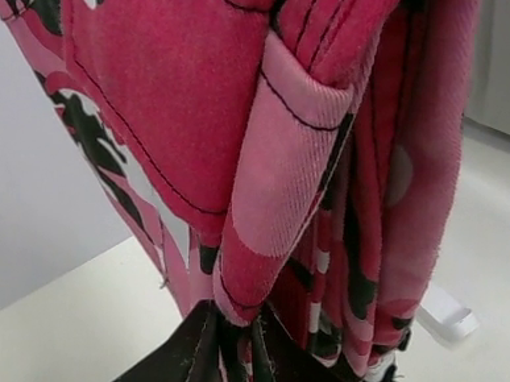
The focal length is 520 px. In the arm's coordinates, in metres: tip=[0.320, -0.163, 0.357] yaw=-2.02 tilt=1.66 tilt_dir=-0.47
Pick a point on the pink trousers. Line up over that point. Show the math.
Pink trousers: pixel (248, 153)
Going straight down, the gripper lands at: (231, 312)
Gap right in the image ~ 0.020 m
Gap up in the image ~ -0.007 m (as if seen from straight overhead; perspective puts the point's pixel above the landing spot)
Image right, in the arm's axes = (cos(yaw), sin(yaw)) = (cos(-2.02), sin(-2.02)) = (-0.434, -0.901)
Image up, in the arm's axes = (-sin(yaw), cos(yaw)) = (0.901, -0.434)
Move = gap right * image right + gap up * image up = 0.020 * (-0.434, -0.901) + (-0.007) * (0.901, -0.434) = (-0.015, -0.015) m
New position = tip + move = (0.320, -0.163) + (-0.015, -0.015) = (0.305, -0.178) m
Length of the move = sqrt((-0.015)**2 + (-0.015)**2) = 0.021 m
Lined up to begin with (within 0.02 m)? 0.021 >= 0.02, so no
